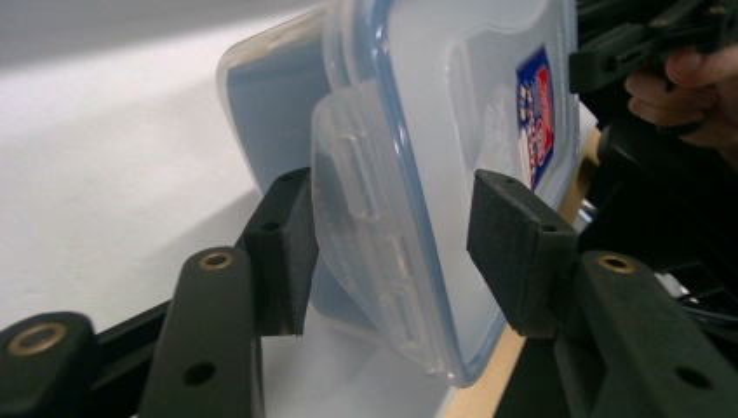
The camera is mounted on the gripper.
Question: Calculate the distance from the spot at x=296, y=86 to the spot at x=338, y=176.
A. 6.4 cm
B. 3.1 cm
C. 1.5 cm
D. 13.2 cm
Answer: B. 3.1 cm

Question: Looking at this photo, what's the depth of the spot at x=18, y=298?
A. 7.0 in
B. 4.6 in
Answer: B. 4.6 in

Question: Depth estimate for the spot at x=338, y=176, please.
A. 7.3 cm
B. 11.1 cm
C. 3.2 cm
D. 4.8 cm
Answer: B. 11.1 cm

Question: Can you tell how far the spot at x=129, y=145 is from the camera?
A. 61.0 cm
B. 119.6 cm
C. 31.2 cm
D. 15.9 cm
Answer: D. 15.9 cm

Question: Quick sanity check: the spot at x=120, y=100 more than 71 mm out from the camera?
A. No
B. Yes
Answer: B. Yes

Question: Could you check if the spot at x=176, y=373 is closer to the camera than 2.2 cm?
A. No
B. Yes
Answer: A. No

